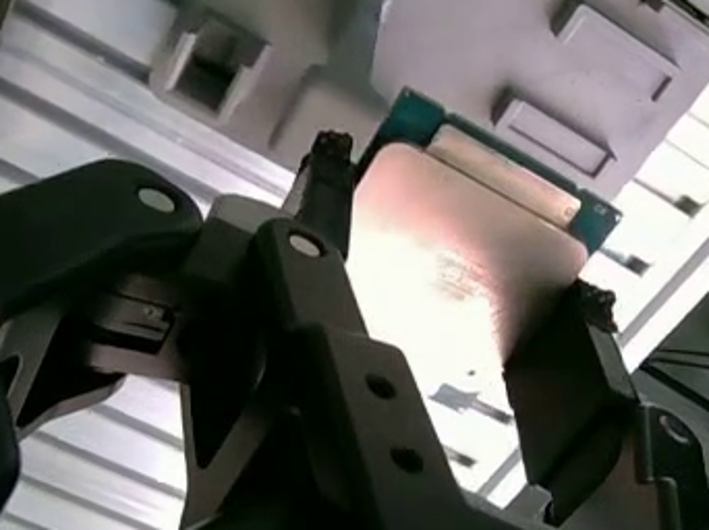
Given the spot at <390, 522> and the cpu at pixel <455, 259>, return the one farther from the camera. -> The cpu at pixel <455, 259>.
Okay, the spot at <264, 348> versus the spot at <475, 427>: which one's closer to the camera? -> The spot at <264, 348>.
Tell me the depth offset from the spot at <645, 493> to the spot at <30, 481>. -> Approx. 42.4 cm.
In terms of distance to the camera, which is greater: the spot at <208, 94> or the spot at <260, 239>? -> The spot at <208, 94>.
